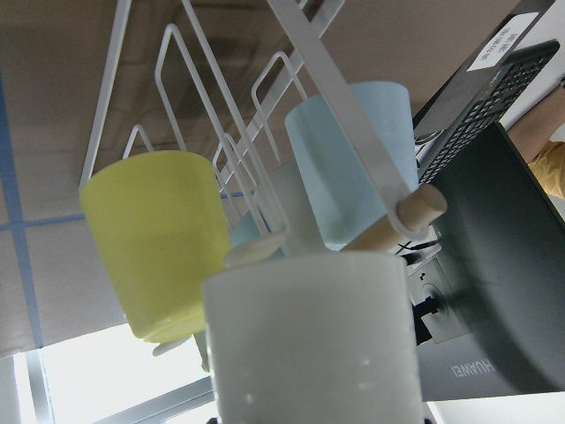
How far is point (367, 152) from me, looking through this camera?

17.2 centimetres.

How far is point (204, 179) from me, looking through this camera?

21.3 centimetres.

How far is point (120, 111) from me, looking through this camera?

28.5 centimetres.

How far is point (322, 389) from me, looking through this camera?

10.0 centimetres.

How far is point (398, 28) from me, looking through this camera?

32.9 centimetres.

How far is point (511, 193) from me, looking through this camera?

49.9 centimetres.

